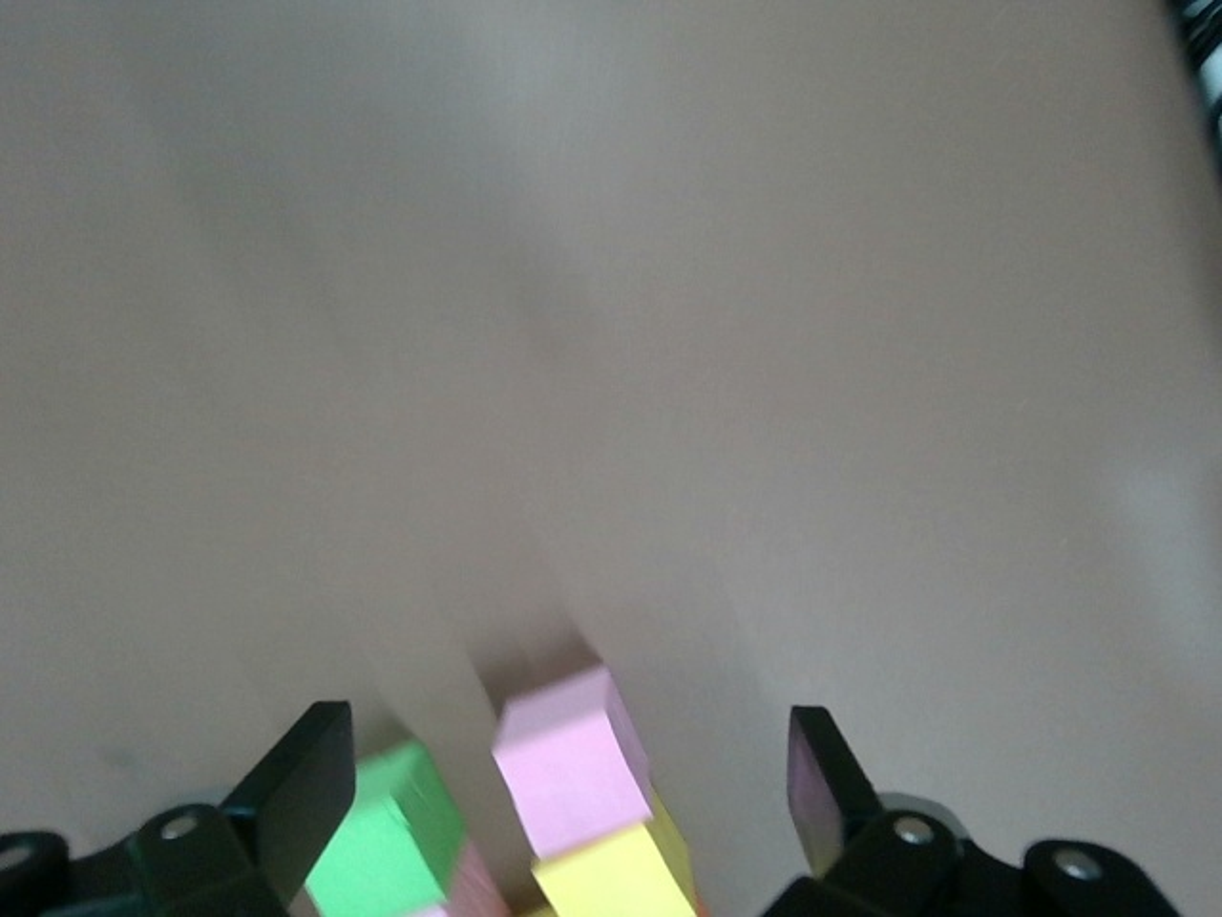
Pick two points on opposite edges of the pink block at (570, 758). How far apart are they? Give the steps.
Real size ~ 8.4 cm
Edges: (543, 689), (601, 836)
Size in the image = sqrt((601 - 543)**2 + (836 - 689)**2) = 158 px
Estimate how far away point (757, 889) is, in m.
0.436
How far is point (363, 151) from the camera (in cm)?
38.5
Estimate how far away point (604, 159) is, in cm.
38.7
